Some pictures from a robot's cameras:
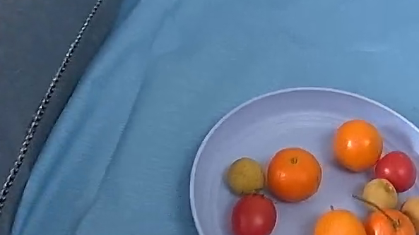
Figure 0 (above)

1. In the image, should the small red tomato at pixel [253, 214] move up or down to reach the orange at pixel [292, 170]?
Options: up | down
up
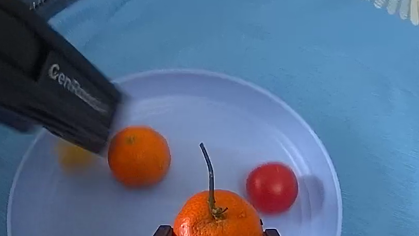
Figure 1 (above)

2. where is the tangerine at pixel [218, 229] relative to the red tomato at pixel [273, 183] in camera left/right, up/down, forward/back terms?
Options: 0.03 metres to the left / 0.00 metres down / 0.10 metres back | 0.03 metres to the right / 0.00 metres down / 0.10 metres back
0.03 metres to the left / 0.00 metres down / 0.10 metres back
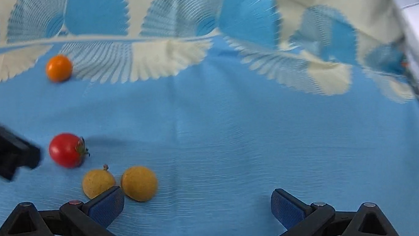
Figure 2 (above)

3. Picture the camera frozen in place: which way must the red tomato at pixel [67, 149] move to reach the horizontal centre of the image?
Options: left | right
right
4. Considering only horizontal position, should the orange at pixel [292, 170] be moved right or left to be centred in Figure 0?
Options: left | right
left
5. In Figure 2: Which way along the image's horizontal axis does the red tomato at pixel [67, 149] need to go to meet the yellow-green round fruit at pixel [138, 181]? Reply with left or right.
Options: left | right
right
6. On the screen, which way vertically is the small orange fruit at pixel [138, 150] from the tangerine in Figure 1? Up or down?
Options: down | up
up
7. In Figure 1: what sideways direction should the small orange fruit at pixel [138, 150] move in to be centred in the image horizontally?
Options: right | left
right
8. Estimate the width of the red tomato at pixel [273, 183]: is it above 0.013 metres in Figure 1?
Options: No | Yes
Yes
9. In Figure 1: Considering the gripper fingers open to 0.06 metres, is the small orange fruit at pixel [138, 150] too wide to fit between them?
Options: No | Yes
No
